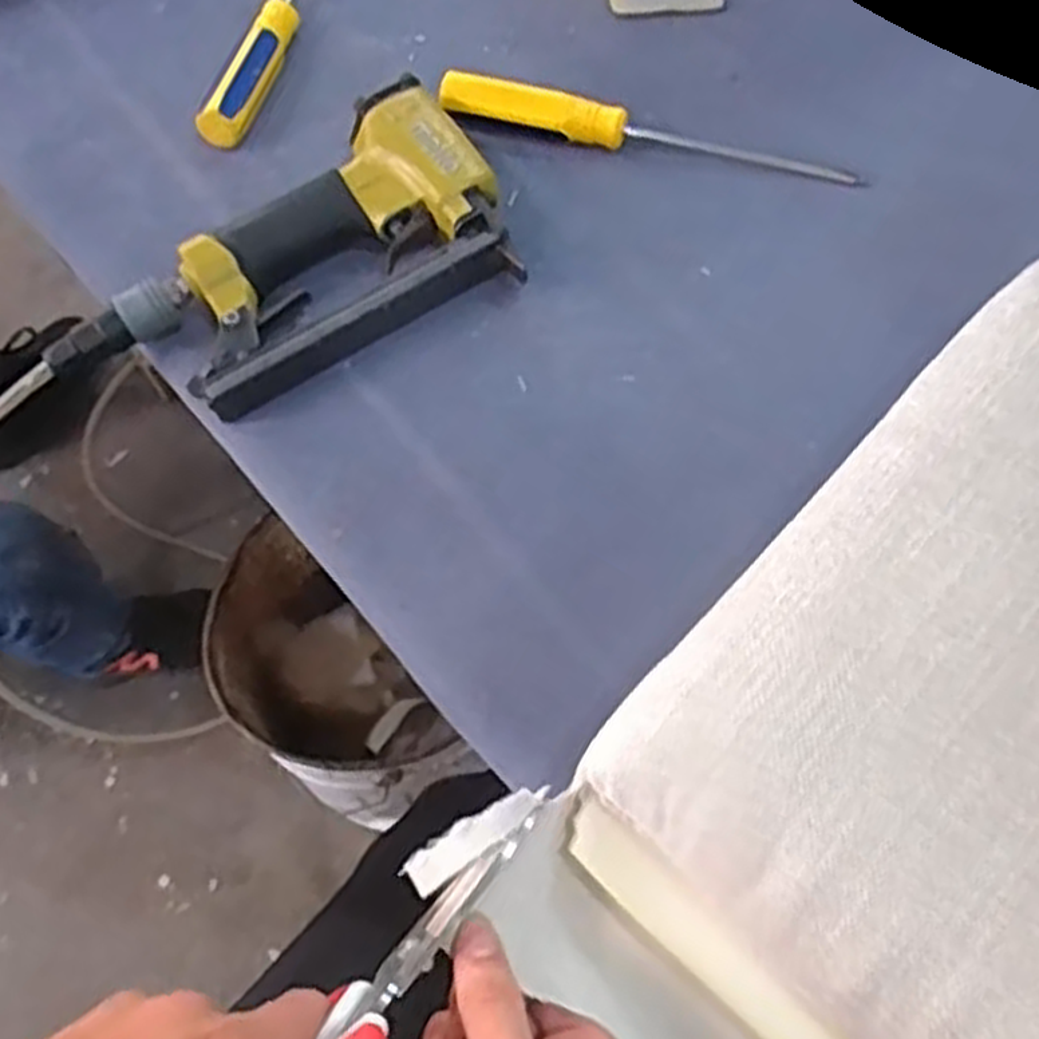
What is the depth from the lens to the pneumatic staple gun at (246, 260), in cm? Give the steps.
Edge pixels: (65, 368), (422, 85)
True size parallel to the image plane ≈ 24.4 cm
Size in pixels = √((422 - 65)² + (368 - 85)²) = 456 px
Focal length ≈ 1020 px
Distance from the camera = focal length × true size / size in pixels = 1020 × 24.4 / 456 = 54.6 cm
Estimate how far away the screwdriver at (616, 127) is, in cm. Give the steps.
Edge pixels: (439, 83), (863, 186)
True size parallel to the image plane ≈ 25.6 cm
Size in pixels = √((863 - 439)² + (186 - 83)²) = 436 px
Distance from the camera = focal length × true size / size in pixels = 1020 × 25.6 / 436 = 59.9 cm
